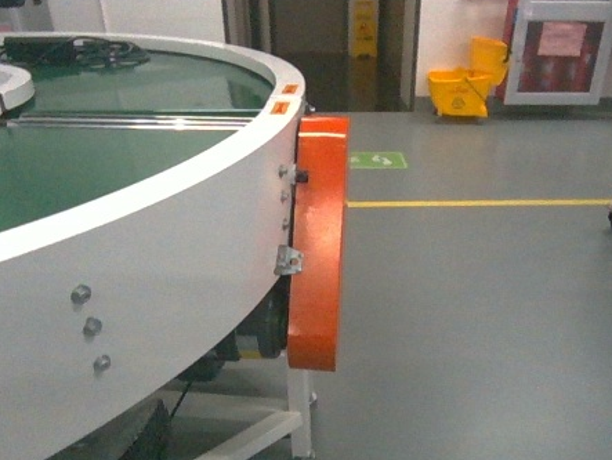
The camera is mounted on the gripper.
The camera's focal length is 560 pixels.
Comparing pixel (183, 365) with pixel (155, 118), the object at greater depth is pixel (155, 118).
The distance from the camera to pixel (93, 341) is six hundred millimetres.
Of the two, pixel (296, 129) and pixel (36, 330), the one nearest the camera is pixel (36, 330).
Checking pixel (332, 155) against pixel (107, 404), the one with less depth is pixel (107, 404).
